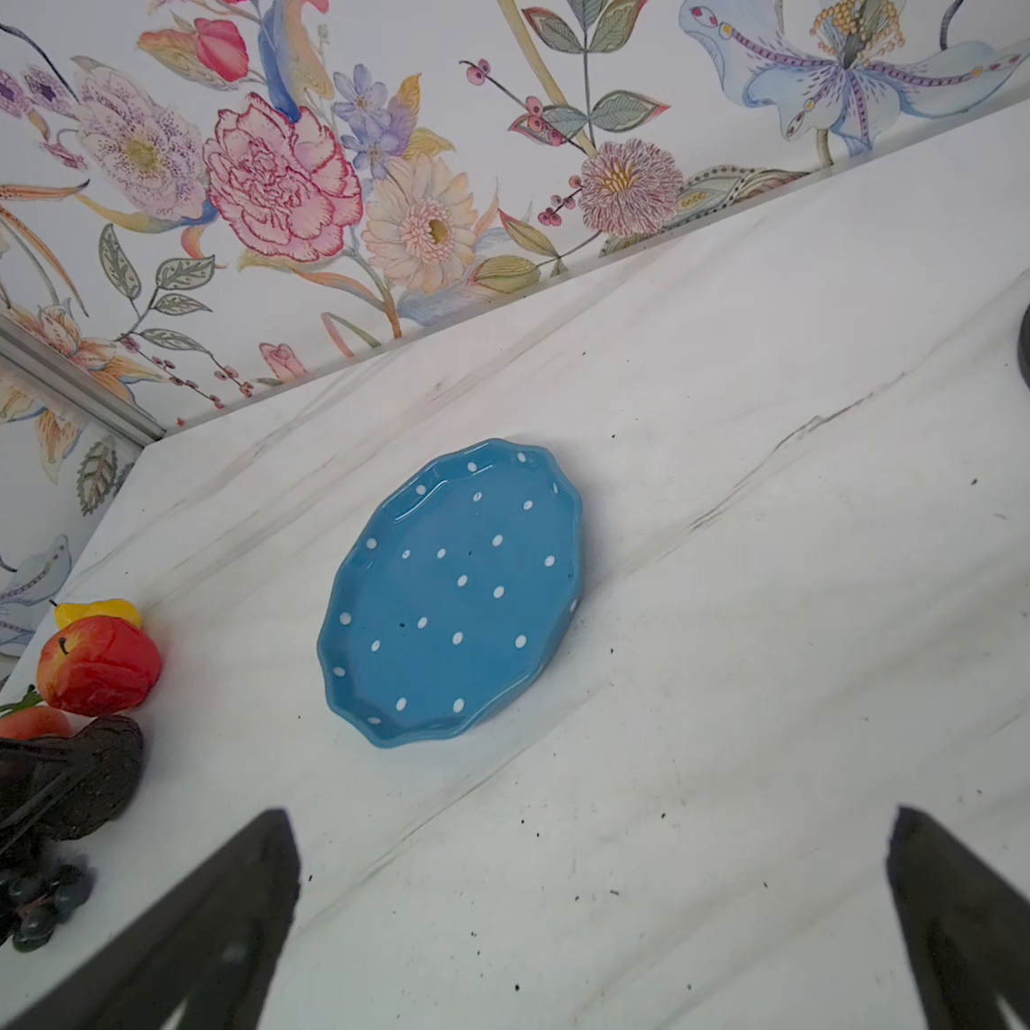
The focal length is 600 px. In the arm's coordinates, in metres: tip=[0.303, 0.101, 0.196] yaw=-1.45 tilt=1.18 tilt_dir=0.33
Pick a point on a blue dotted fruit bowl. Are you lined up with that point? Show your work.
Blue dotted fruit bowl: pixel (452, 595)
Spot straight below the gripper: (808, 953)
Gap right in the picture ~ -0.181 m
Gap up in the picture ~ 0.179 m
Picture right, in the arm's axes = (cos(yaw), sin(yaw)) = (cos(-1.45), sin(-1.45)) = (0.121, -0.993)
Picture up, in the arm's axes = (-sin(yaw), cos(yaw)) = (0.993, 0.121)
Move = gap right * picture right + gap up * picture up = -0.181 * (0.121, -0.993) + 0.179 * (0.993, 0.121) = (0.156, 0.201) m
Target = tip + move = (0.303, 0.101) + (0.156, 0.201) = (0.459, 0.302) m
Distance to move = sqrt(0.156**2 + 0.201**2) = 0.254 m
Lined up (within 0.02 m)? 0.254 >= 0.02, so no
